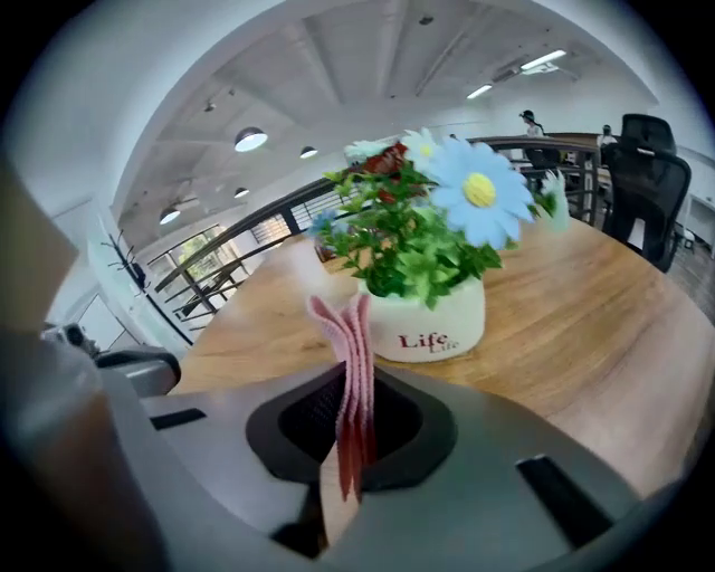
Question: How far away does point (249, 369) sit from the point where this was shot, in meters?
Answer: About 0.202 meters

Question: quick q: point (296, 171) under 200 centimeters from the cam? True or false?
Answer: False

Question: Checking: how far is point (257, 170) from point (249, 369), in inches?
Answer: About 246.9 inches

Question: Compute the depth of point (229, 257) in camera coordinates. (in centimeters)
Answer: About 508.8 centimeters

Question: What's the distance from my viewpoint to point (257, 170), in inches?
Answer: About 169.5 inches

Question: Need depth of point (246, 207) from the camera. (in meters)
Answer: About 5.099 meters

